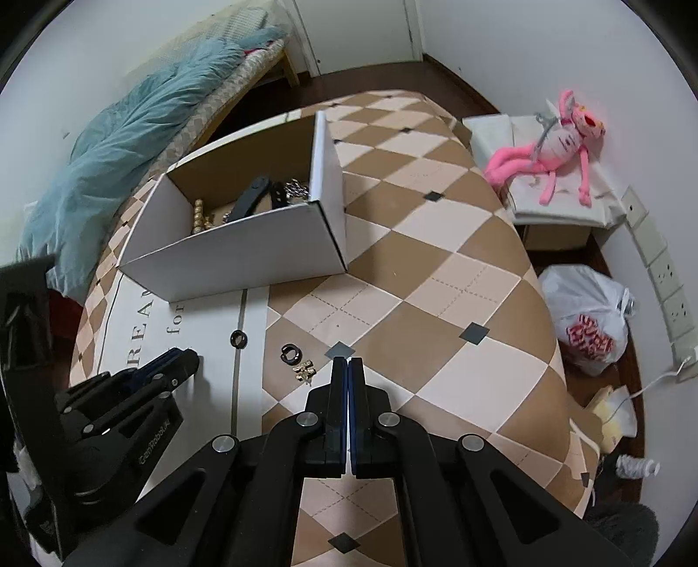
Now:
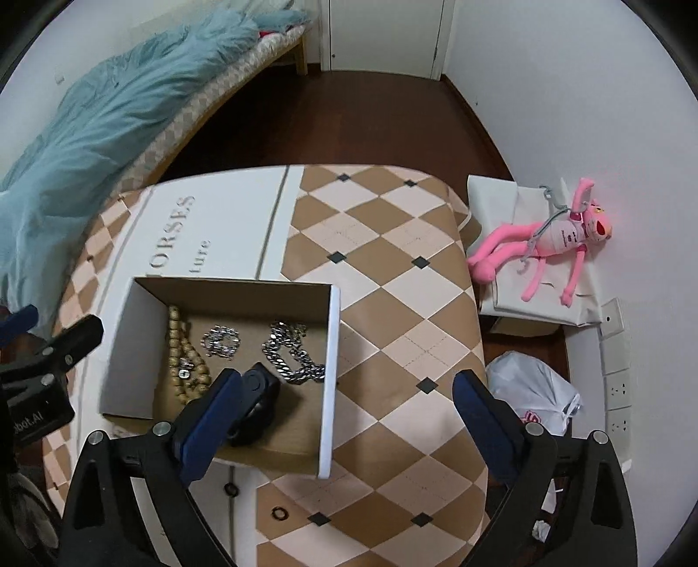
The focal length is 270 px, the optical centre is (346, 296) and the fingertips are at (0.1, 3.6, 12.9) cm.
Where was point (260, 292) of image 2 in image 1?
[260, 145]
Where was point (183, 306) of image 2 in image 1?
[206, 202]
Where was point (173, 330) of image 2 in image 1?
[197, 214]
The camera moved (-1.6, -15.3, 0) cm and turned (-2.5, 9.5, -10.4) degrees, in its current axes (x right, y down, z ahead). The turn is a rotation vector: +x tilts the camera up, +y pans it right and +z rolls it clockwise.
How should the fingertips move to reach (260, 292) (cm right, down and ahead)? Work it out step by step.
Same point in image 1: (260, 145)
Lens distortion: too large to triangulate
Depth by eye ≈ 18.1 cm
Right of the camera ≈ -6.0 cm
Down from the camera ≈ -0.3 cm
From the fingertips = (right, down, depth) - fingertips = (-6.0, -0.3, 18.1) - (0.1, 3.6, 12.9) = (-6.1, -3.9, 5.2) cm
Would the fingertips close on that exact spot? no
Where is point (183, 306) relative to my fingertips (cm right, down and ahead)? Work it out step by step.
Same point in image 1: (206, 202)
Lens distortion: too large to triangulate
Depth by eye ≈ 21.5 cm
Right of the camera ≈ -15.0 cm
Down from the camera ≈ 0.9 cm
From the fingertips = (right, down, depth) - fingertips = (-15.0, 0.9, 21.5) - (0.1, 3.6, 12.9) = (-15.1, -2.7, 8.6) cm
Would the fingertips close on that exact spot? no
